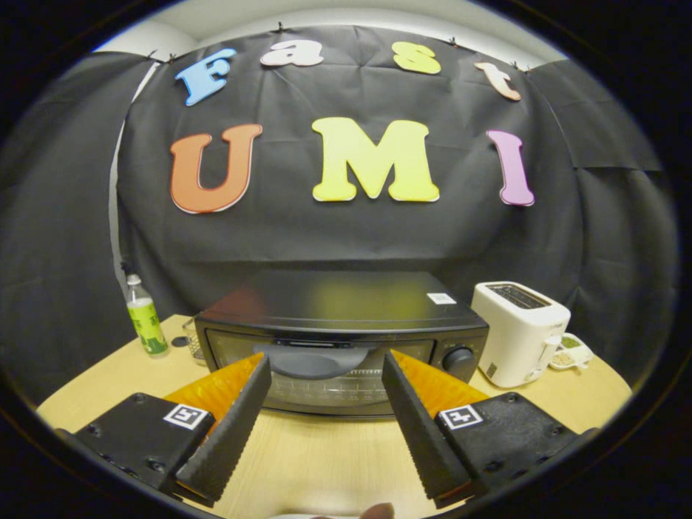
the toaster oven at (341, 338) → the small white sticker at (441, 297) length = 152 mm
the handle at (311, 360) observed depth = 206 mm
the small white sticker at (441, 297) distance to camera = 293 mm
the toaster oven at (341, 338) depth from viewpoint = 214 mm
